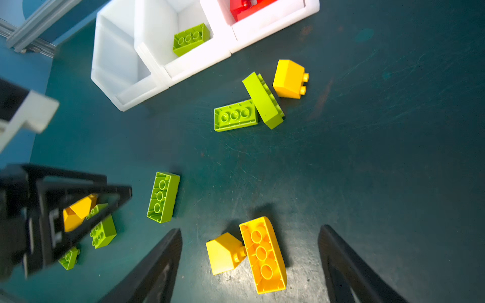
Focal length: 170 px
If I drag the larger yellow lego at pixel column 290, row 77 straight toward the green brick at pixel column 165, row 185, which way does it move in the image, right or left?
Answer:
left
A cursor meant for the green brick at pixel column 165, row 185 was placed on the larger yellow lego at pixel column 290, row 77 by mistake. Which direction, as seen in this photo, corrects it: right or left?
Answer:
left
